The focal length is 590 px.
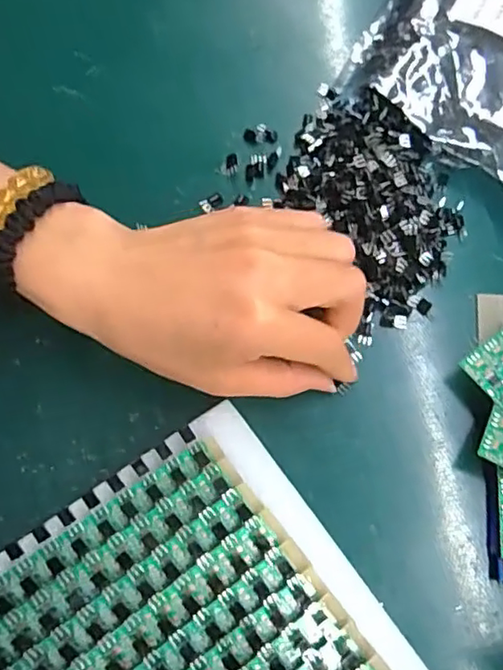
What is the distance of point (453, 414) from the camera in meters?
0.282

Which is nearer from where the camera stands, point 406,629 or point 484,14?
point 406,629

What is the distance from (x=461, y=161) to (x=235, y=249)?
0.157 metres

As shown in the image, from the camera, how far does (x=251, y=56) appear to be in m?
0.356

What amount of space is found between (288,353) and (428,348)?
0.093m

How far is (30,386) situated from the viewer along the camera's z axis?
291mm

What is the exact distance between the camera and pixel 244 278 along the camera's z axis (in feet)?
0.743

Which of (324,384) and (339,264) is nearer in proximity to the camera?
(339,264)

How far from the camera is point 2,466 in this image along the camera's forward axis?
0.279 meters

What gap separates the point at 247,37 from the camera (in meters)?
0.361

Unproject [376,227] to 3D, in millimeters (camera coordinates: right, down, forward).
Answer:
(63, -53, 296)

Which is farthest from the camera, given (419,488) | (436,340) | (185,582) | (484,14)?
(484,14)

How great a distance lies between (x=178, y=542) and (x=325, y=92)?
0.258m

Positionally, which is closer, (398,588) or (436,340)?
(398,588)

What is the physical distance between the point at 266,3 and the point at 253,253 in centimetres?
21.0

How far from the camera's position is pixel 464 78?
32.2cm

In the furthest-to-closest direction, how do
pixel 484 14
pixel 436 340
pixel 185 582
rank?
pixel 484 14 → pixel 436 340 → pixel 185 582

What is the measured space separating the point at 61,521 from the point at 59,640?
49 mm

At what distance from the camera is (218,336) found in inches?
8.91

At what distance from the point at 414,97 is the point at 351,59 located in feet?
0.153

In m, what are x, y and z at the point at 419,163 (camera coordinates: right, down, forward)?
(0.092, -0.093, 0.325)

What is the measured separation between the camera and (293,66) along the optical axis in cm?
35.5

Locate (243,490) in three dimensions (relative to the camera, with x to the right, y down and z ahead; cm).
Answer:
(-0.3, 6.7, 24.6)
